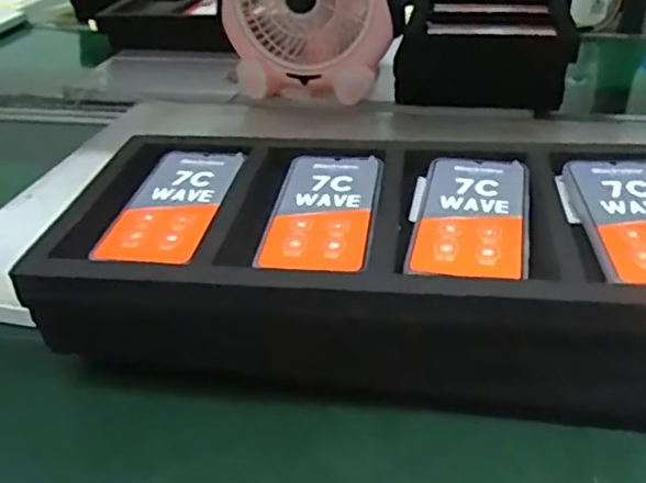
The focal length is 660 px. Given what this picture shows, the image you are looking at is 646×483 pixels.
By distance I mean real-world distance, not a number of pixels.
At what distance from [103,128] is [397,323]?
0.610m

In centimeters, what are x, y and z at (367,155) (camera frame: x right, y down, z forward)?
(3.8, -7.4, 56.6)

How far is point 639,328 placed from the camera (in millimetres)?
386

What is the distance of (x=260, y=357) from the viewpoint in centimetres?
45.6

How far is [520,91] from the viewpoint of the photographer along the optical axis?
86.8 cm

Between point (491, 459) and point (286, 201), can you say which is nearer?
point (491, 459)

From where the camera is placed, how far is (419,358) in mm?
432

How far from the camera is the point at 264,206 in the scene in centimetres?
50.0

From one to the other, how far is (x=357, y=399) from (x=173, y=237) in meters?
0.174

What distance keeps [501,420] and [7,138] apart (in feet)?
2.718

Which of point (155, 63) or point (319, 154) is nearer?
point (319, 154)

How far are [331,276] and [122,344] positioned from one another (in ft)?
0.542

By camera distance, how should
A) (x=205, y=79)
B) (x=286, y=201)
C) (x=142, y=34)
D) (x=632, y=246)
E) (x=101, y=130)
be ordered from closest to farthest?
(x=632, y=246) → (x=286, y=201) → (x=101, y=130) → (x=205, y=79) → (x=142, y=34)

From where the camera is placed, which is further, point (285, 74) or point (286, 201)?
point (285, 74)

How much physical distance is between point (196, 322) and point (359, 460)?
0.139m

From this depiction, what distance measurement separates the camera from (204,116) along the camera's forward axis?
918 millimetres

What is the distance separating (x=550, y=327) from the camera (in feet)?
1.304

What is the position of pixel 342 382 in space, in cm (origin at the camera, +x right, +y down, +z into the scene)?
(1.3, 9.8, 45.9)

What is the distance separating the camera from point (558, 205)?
19.43 inches

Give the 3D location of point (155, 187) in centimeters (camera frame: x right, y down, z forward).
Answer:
(-13.6, -4.4, 53.6)

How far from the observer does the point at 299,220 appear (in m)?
0.486

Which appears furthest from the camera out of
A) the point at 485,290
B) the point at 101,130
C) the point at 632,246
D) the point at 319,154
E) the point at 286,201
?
the point at 101,130

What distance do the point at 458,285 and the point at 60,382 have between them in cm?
31.2
